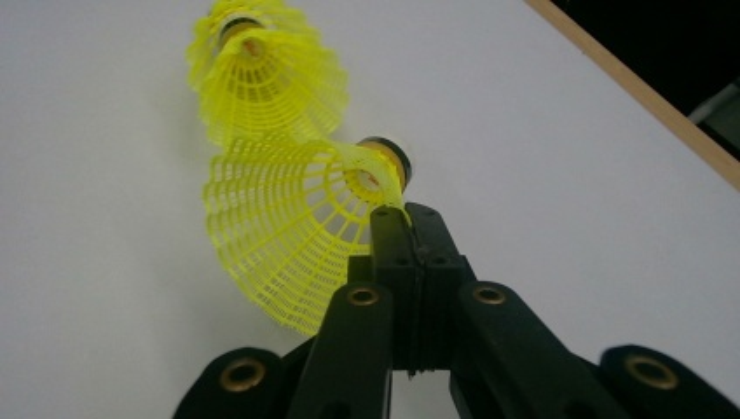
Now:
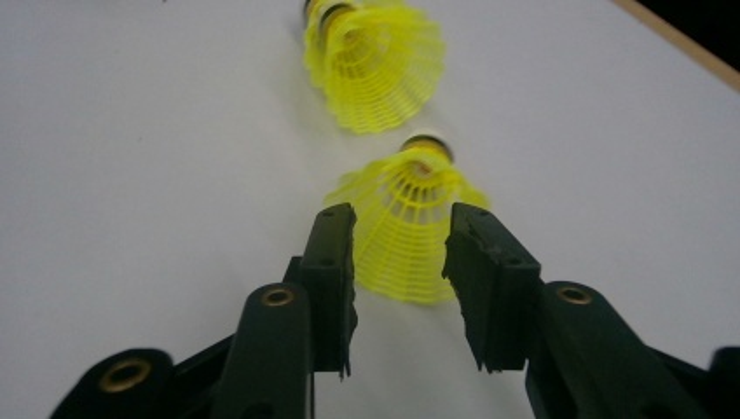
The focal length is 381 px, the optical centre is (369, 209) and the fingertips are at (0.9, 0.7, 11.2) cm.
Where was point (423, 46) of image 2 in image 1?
[326, 73]
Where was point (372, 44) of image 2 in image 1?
[279, 65]
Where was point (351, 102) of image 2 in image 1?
[249, 128]
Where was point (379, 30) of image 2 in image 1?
[284, 51]
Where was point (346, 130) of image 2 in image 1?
[237, 159]
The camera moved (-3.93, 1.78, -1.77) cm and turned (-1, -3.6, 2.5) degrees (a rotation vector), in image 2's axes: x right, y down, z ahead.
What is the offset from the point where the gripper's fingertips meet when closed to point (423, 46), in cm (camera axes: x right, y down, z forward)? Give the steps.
In image 1: (326, 73)
Lens distortion: small
Without the rotation = (326, 73) rotated by (1, 3.6, -2.5) degrees = (344, 68)
Shift in x = 344 − 423 = -79 px
Pixels from centre = 344 − 369 = -25 px
Depth = (focal length × move right − pixels from centre × move ahead) ÷ shift = (381 × (-3.93) − (-25) × (-1.77)) ÷ (-79) = (-1497.33 − 44.25) ÷ (-79) = -1541.58 ÷ (-79) = 19.5 cm
Right of the camera = (x − centre x) × depth ÷ focal length = (423 − 369) × 19.5 ÷ 381 = 2.8 cm
Down from the camera = (y − centre y) × depth ÷ focal length = (46 − 209) × 19.5 ÷ 381 = -8.3 cm
From the fingertips = (right, down, depth) − fingertips = (2.8, -8.3, 19.5) − (0.9, 0.7, 11.2) = (1.9, -9.0, 8.3) cm
If I closed now, would that point be between the fingertips? no
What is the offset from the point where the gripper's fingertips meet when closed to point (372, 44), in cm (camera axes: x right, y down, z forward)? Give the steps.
In image 1: (279, 65)
Lens distortion: small
Without the rotation = (279, 65) rotated by (1, 3.6, -2.5) degrees = (297, 63)
Shift in x = 297 − 372 = -75 px
Pixels from centre = 297 − 369 = -72 px
Depth = (focal length × move right − pixels from centre × move ahead) ÷ shift = (381 × (-3.93) − (-72) × (-1.77)) ÷ (-75) = (-1497.33 − 127.44) ÷ (-75) = -1624.77 ÷ (-75) = 21.7 cm
Right of the camera = (x − centre x) × depth ÷ focal length = (372 − 369) × 21.7 ÷ 381 = 0.2 cm
Down from the camera = (y − centre y) × depth ÷ focal length = (44 − 209) × 21.7 ÷ 381 = -9.4 cm
From the fingertips = (right, down, depth) − fingertips = (0.2, -9.4, 21.7) − (0.9, 0.7, 11.2) = (-0.7, -10.1, 10.5) cm
If I closed now, would that point be between the fingertips? no
